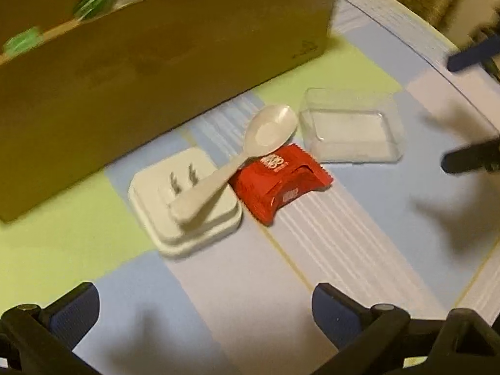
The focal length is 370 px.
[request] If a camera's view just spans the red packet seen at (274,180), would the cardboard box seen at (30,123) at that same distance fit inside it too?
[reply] No.
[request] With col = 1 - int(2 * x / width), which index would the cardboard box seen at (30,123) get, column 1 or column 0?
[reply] Column 1.
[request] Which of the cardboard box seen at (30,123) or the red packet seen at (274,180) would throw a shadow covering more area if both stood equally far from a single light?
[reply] The cardboard box.
